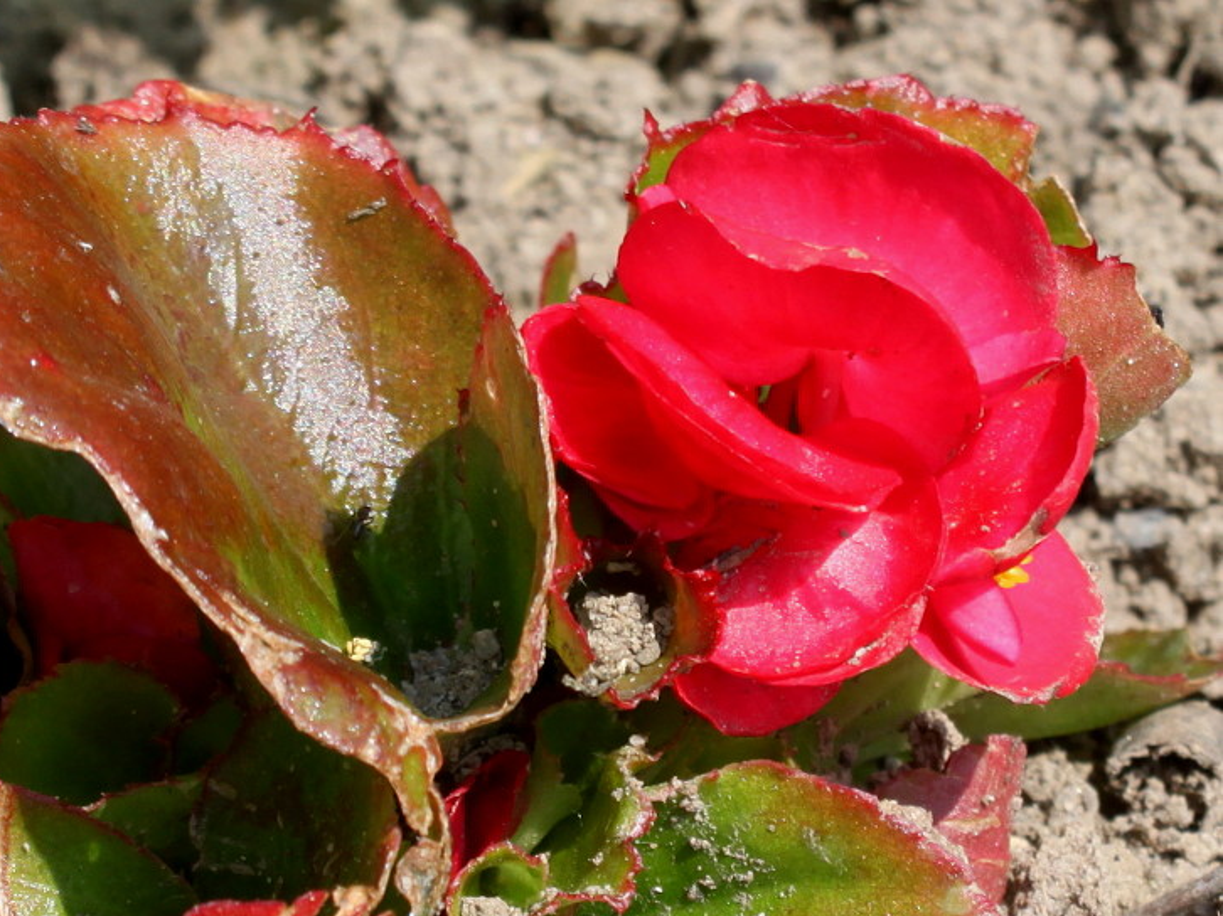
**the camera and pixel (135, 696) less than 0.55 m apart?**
yes

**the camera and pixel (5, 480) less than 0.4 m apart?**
yes

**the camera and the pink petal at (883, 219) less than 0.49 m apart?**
yes

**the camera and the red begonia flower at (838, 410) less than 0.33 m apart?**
yes

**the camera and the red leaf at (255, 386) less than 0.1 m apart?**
no

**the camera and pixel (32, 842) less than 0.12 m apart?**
no

